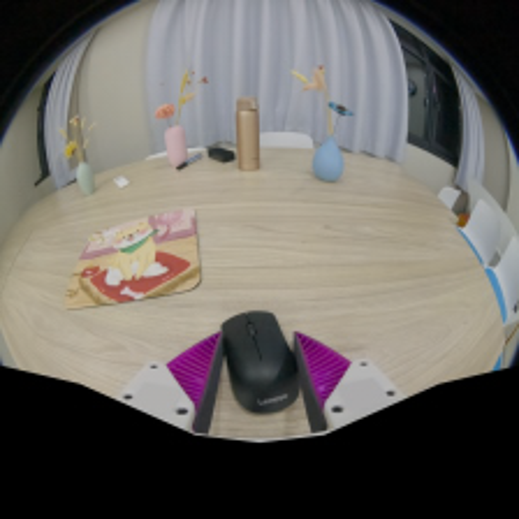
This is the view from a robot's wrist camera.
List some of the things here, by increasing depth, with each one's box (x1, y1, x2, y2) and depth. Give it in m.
1. small white object: [118, 361, 195, 433], 0.071 m
2. small white object: [324, 359, 405, 431], 0.071 m
3. cartoon dog mouse pad: [65, 209, 199, 308], 0.286 m
4. gold bottle: [236, 97, 260, 171], 0.410 m
5. orange flower: [155, 104, 176, 118], 0.437 m
6. blue vase: [313, 137, 343, 183], 0.447 m
7. pink vase: [165, 125, 188, 167], 0.523 m
8. small white object: [114, 176, 130, 188], 0.534 m
9. white chair: [260, 132, 313, 148], 1.040 m

